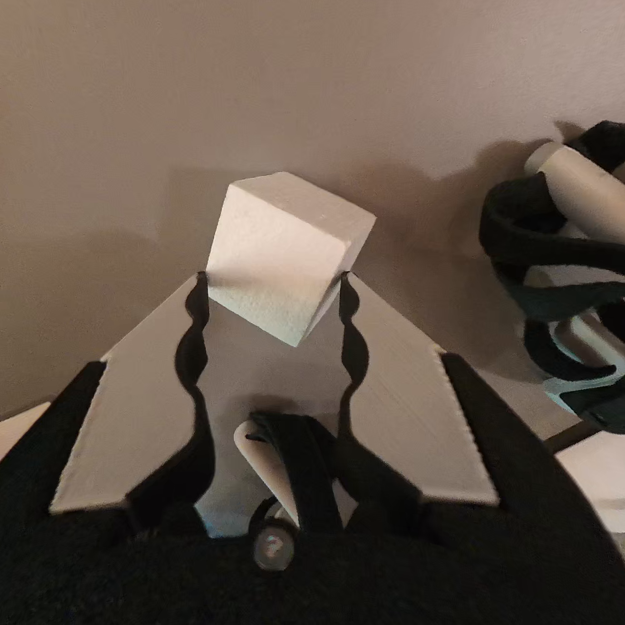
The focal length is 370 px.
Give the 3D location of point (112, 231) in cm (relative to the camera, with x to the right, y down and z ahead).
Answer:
(-10.3, -4.1, 17.7)

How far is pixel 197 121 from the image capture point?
155mm

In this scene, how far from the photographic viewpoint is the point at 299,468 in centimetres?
20.5

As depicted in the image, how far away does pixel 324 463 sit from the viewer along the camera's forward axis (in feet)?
0.689

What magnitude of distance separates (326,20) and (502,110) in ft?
0.272

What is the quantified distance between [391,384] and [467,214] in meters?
0.134

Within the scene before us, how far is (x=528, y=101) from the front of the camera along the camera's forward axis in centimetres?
16.5

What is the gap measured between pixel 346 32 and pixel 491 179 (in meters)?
0.092

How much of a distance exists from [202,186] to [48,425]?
13.1 centimetres

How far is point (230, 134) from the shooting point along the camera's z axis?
15.9cm

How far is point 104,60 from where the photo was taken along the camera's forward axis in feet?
0.458

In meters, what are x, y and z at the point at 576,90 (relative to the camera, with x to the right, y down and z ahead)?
(0.108, -0.092, 0.164)

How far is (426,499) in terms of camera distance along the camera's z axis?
0.064 meters

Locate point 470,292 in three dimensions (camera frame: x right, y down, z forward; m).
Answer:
(0.087, -0.011, 0.214)

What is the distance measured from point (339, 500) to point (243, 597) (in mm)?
218

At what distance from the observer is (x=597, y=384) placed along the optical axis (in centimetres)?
18.3

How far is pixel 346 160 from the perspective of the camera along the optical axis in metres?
0.170

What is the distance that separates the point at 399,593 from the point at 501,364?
0.225 meters
